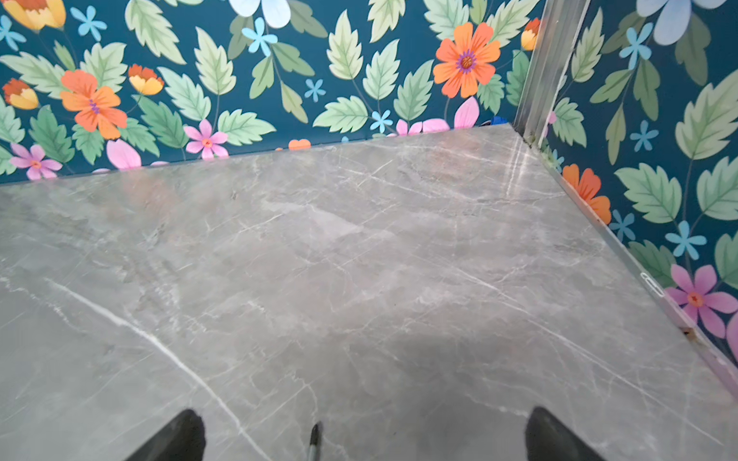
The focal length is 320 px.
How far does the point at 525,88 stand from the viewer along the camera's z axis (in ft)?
1.567

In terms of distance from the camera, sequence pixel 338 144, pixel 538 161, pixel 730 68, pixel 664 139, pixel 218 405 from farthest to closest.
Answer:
pixel 338 144 → pixel 538 161 → pixel 664 139 → pixel 730 68 → pixel 218 405

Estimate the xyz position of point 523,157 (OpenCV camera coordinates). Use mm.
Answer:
(191, -84, 410)

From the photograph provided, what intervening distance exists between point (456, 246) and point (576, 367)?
130 millimetres

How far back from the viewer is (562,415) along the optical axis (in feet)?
0.690

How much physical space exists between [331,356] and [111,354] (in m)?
0.180

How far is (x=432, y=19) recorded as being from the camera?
16.04 inches

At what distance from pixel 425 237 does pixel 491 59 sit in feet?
0.895

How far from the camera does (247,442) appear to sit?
206 millimetres

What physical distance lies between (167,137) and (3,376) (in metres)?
0.314

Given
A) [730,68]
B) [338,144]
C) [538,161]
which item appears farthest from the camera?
[338,144]

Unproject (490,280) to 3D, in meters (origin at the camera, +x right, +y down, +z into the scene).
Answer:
(0.106, 0.041, 0.286)

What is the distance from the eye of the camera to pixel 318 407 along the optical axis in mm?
220

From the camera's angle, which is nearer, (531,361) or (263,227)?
(531,361)

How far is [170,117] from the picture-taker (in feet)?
1.444

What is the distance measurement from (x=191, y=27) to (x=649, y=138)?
1.668ft

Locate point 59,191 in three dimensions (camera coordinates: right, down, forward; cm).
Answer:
(-40.5, -4.7, 41.3)

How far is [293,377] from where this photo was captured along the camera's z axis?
234mm

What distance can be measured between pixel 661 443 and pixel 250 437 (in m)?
0.254

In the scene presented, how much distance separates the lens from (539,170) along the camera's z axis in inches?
15.36

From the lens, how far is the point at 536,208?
346 mm

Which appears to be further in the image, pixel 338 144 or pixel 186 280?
pixel 338 144

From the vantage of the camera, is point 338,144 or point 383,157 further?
point 338,144
